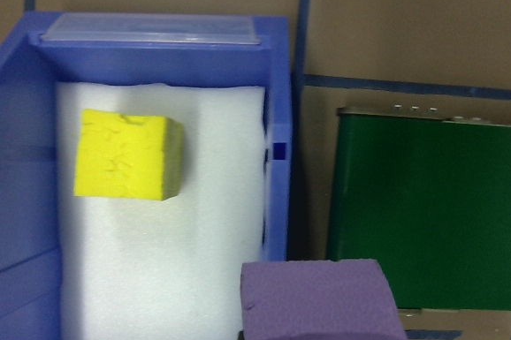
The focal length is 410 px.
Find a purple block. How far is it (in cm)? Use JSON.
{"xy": [324, 334], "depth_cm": 12.6}
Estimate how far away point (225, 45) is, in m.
0.297
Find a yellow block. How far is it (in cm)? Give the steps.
Location: (130, 154)
Endpoints: (126, 197), (133, 116)
Apparent size = √((133 - 126)² + (197 - 116)²) = 81 px
True size ≈ 6.0 cm
Depth = focal length · true size / apparent size = 410 · 6.0 / 81 = 30.4 cm
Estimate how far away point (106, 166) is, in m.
0.301
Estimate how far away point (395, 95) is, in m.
0.375
